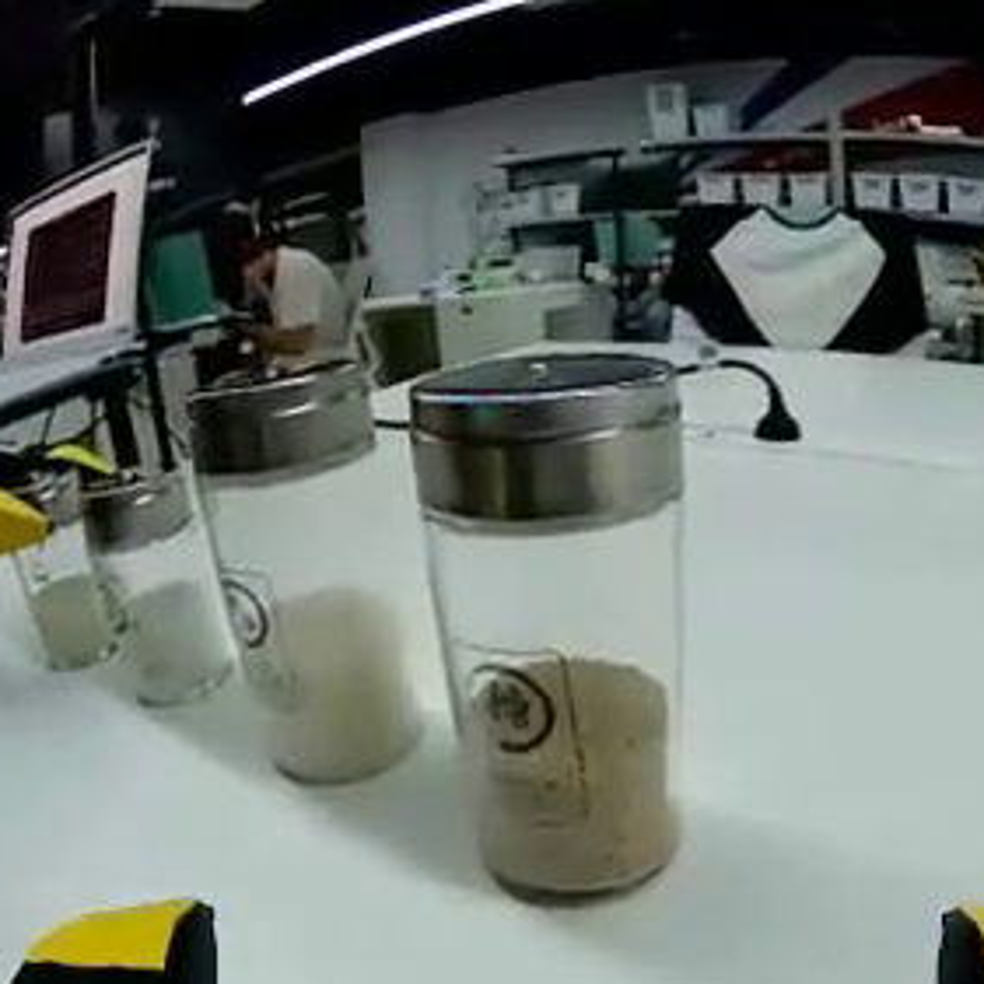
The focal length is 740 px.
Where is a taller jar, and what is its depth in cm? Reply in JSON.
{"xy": [551, 470], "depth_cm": 12.5}
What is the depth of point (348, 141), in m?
5.367
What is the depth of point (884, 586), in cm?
31.6
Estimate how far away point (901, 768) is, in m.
0.203
